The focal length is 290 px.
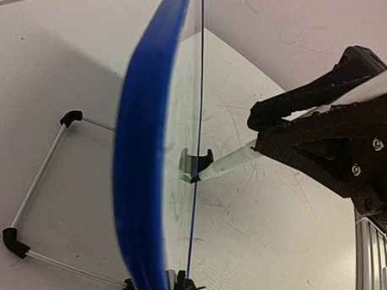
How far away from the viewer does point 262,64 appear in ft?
2.366

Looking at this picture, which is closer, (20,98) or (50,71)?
(20,98)

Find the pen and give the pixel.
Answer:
[231,163]

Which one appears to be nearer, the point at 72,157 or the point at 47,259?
the point at 47,259

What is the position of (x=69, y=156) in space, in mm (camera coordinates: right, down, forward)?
(-120, 11, 261)

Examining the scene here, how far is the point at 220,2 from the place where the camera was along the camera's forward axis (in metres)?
0.688

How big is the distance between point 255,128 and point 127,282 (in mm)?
159

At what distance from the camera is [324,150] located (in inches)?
5.85

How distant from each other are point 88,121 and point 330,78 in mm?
248

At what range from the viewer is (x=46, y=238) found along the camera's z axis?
0.654 feet

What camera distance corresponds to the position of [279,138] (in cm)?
13.1

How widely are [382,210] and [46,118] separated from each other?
0.304 meters

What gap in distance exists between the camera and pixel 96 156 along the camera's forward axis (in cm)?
27.8

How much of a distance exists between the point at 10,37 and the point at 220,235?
0.369m

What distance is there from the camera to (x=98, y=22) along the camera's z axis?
0.457 meters

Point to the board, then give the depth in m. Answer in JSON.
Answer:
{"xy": [146, 157], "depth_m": 0.037}

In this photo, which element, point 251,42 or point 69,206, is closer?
point 69,206

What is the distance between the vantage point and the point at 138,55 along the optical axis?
4.2 centimetres

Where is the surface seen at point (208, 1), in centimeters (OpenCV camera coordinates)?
(4.5, -37.6, 69.9)

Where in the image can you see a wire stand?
[35, 183]
